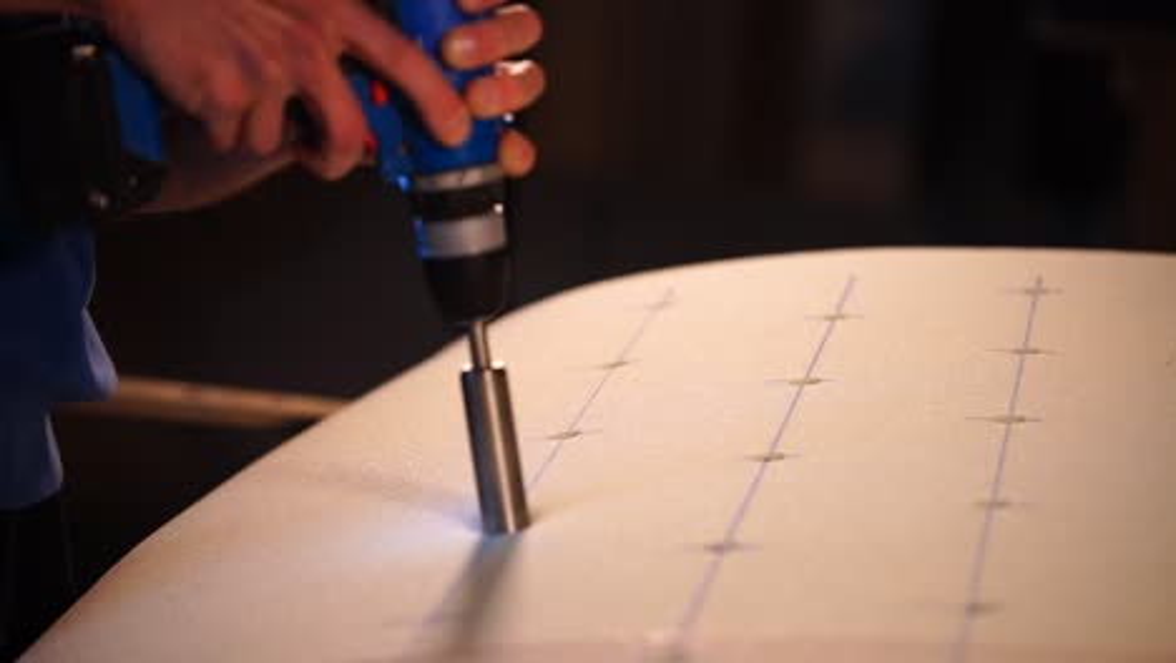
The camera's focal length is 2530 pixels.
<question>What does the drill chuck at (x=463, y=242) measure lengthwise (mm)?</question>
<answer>Approximately 65 millimetres.</answer>
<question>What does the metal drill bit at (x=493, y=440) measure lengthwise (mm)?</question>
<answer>Approximately 96 millimetres.</answer>
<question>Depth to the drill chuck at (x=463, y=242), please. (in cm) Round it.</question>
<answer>Approximately 109 centimetres.</answer>
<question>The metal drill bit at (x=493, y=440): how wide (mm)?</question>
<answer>Approximately 21 millimetres.</answer>
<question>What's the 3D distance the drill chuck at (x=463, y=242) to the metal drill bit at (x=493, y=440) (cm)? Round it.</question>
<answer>Approximately 10 centimetres.</answer>
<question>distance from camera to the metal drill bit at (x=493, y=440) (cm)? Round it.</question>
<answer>Approximately 113 centimetres.</answer>
